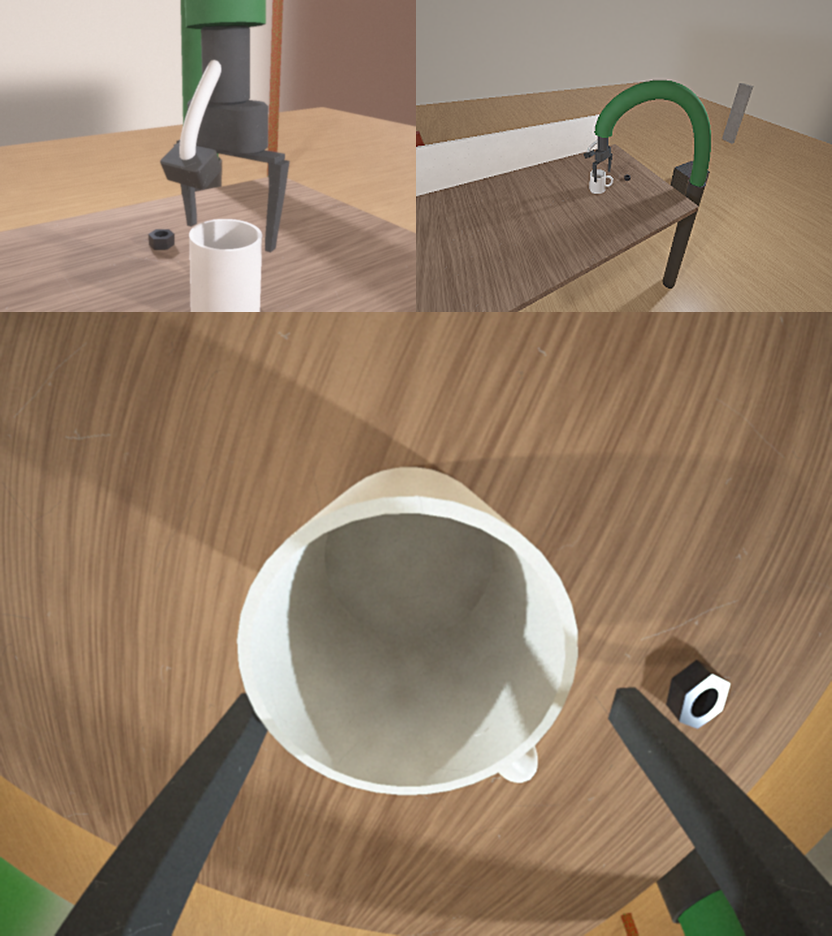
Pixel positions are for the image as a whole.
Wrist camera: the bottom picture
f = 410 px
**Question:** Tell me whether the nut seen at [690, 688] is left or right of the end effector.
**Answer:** right

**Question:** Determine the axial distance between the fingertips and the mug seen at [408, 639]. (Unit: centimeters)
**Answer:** 7.1

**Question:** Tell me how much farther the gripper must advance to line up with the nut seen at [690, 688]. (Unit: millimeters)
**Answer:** 62

